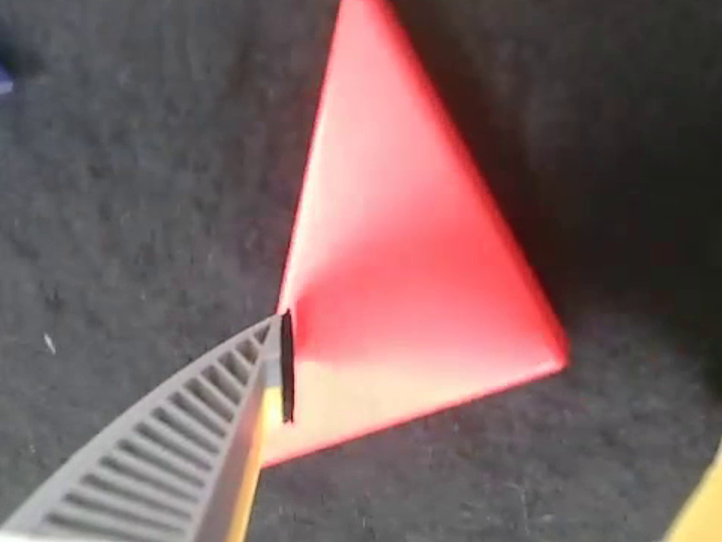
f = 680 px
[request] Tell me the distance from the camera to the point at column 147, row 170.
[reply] 14.2 cm
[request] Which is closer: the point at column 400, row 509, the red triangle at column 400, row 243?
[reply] the red triangle at column 400, row 243
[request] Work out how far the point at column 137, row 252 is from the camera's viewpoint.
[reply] 15.2 cm
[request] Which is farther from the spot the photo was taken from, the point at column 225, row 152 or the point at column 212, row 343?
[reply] the point at column 212, row 343
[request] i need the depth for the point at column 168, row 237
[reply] 14.7 cm
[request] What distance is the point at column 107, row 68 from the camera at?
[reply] 13.5 cm
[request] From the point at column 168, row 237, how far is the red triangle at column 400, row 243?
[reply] 5.7 cm
